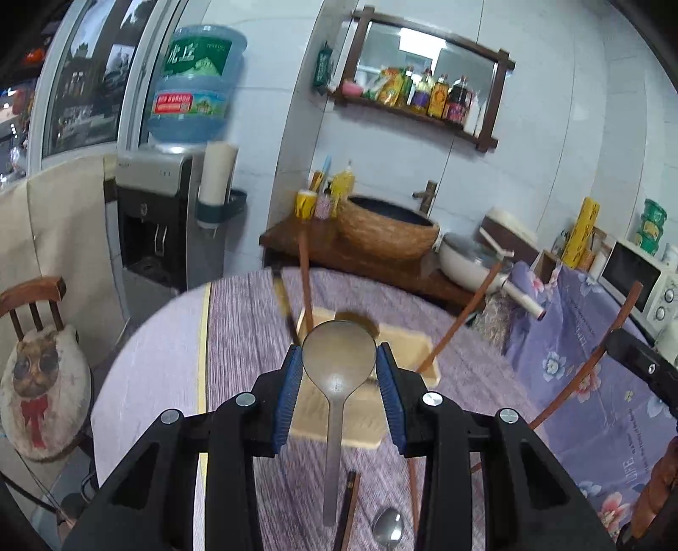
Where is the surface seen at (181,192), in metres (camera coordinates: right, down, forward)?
(-0.410, -0.238, 0.554)

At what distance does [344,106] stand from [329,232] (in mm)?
595

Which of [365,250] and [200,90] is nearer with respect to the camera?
[200,90]

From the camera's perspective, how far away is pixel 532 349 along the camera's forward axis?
28.22 inches

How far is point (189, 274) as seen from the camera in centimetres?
72.3

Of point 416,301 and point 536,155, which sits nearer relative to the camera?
point 416,301

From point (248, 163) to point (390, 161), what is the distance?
0.614 meters

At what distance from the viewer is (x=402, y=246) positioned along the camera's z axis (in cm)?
78.8

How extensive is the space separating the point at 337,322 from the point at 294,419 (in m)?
0.213

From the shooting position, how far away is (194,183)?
0.584m

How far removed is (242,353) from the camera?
37.9cm

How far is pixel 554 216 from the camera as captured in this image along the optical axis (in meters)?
0.979

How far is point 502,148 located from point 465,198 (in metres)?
0.324

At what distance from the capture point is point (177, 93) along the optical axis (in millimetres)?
448

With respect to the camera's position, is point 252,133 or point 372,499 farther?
point 252,133

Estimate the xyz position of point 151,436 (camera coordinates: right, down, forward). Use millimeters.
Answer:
(-56, 45, 52)

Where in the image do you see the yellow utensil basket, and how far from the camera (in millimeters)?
[407, 352], 282 millimeters

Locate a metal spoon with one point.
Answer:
(337, 369)

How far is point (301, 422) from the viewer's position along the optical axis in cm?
27.3
